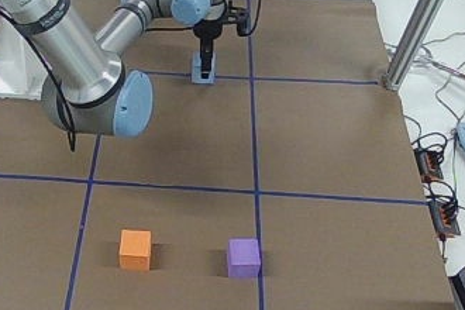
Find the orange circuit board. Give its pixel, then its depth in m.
(444, 213), 1.277 m
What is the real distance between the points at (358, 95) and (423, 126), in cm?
23.8
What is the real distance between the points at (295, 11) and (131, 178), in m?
0.82
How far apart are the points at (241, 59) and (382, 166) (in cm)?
50.3
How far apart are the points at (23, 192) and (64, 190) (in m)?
0.10
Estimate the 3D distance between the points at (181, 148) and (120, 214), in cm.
24.5
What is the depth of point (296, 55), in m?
1.52
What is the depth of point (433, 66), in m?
1.64
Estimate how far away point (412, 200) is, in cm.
121.8
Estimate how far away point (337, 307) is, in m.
1.06
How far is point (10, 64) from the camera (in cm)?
145.5
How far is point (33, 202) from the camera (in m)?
1.22
